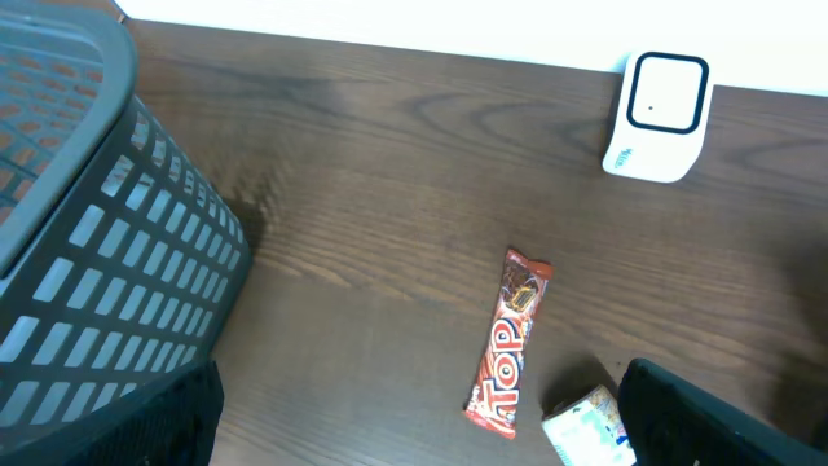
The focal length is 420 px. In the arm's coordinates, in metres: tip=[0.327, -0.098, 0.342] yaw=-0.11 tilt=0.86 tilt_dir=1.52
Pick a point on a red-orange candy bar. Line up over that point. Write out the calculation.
Red-orange candy bar: at (527, 273)
Where the gripper would land: (439, 405)
Gap right in the image ≈ 0.095 m
Gap up in the image ≈ 0.130 m
Image right, in the arm's axes = (cos(yaw), sin(yaw)) = (cos(-0.11), sin(-0.11)) = (0.994, -0.110)
Image up, in the arm's axes = (-sin(yaw), cos(yaw)) = (0.110, 0.994)
Move = gap right · image right + gap up · image up = 0.095 · (0.994, -0.110) + 0.130 · (0.110, 0.994) = (0.109, 0.119) m
Target = tip + move = (0.327, -0.098) + (0.109, 0.119) = (0.436, 0.021) m
Distance to move = √(0.109² + 0.119²) = 0.161 m
Lined up already (within 0.02 m)? 0.161 ≥ 0.02, so no
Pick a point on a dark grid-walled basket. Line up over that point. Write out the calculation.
Dark grid-walled basket: at (124, 253)
Where the gripper would land: (439, 405)
Gap right in the image ≈ -0.217 m
Gap up in the image ≈ 0.094 m
Image right, in the arm's axes = (cos(yaw), sin(yaw)) = (cos(-0.11), sin(-0.11)) = (0.994, -0.110)
Image up, in the arm's axes = (-sin(yaw), cos(yaw)) = (0.110, 0.994)
Move = gap right · image right + gap up · image up = -0.217 · (0.994, -0.110) + 0.094 · (0.110, 0.994) = (-0.205, 0.117) m
Target = tip + move = (0.327, -0.098) + (-0.205, 0.117) = (0.122, 0.019) m
Distance to move = √((-0.205)² + 0.117²) = 0.236 m
Lined up already (within 0.02 m)? 0.236 ≥ 0.02, so no
